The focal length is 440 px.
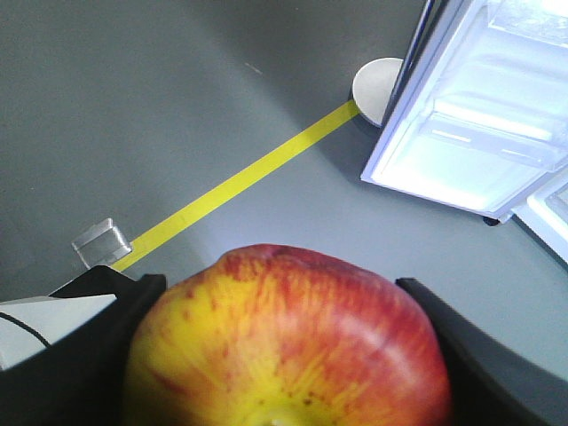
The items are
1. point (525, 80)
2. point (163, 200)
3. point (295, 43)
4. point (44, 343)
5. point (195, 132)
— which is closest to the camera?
point (44, 343)

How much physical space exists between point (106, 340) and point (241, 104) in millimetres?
1304

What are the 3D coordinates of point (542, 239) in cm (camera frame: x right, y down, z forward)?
(68.8, 11.4, 117.1)

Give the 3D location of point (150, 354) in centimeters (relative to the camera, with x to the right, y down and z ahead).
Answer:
(-2.5, 3.0, 8.4)

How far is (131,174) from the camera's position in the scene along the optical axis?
1.22 m

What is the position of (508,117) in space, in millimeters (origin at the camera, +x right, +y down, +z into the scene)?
(426, -149, 834)

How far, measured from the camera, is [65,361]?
0.07 m

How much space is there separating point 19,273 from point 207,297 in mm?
1192

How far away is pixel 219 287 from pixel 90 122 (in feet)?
4.39

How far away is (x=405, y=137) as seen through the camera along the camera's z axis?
95.1 centimetres

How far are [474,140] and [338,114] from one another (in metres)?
0.56

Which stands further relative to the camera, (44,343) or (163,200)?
(163,200)

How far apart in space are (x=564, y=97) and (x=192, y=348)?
867mm

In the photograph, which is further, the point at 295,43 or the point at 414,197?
the point at 295,43

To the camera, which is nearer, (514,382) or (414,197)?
(514,382)

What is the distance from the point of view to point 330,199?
4.007 ft

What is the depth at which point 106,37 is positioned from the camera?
56.38 inches

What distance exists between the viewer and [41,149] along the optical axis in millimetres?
1237

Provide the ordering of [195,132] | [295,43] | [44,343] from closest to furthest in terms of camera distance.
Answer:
[44,343] < [195,132] < [295,43]

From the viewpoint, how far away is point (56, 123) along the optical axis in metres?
1.28

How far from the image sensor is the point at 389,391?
81 millimetres

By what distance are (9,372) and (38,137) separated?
1.36 m

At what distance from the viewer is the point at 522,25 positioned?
585 mm
